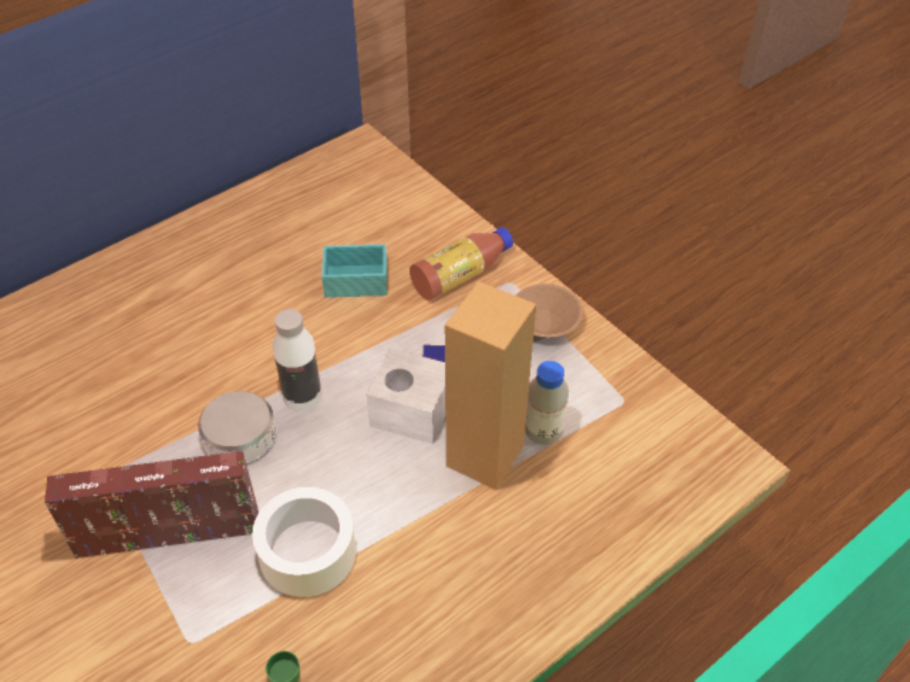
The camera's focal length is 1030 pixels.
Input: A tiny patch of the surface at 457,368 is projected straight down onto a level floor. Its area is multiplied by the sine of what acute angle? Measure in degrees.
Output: 0 degrees
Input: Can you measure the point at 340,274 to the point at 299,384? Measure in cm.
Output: 19.1 cm
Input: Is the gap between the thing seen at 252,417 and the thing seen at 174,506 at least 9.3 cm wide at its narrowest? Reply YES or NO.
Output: NO
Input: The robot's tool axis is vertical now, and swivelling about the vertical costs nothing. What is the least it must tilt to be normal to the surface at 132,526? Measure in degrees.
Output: 90 degrees
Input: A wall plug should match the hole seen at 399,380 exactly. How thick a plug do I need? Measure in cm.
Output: 3.4 cm
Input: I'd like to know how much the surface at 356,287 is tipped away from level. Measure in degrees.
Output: 90 degrees
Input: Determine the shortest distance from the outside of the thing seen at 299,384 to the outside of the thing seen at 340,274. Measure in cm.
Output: 13.8 cm
